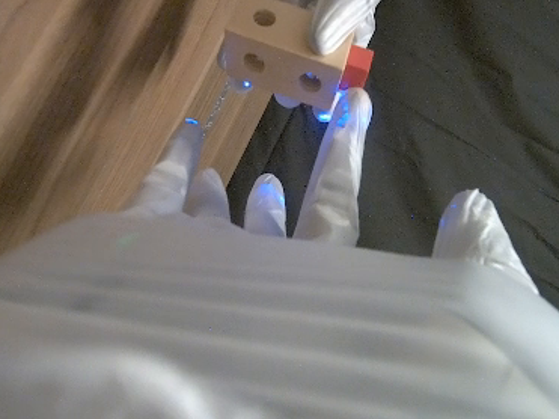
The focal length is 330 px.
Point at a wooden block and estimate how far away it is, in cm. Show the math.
Position in the image: (270, 58)
Edges: (226, 29), (343, 69)
Apparent span = sqrt((343 - 226)**2 + (69 - 29)**2) = 124 px
Real span ~ 6.2 cm
Depth = focal length * real span / apparent span = 330 * 6.2 / 124 = 16.5 cm
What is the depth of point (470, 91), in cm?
72.0
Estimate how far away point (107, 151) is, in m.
0.255
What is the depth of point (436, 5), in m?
0.735
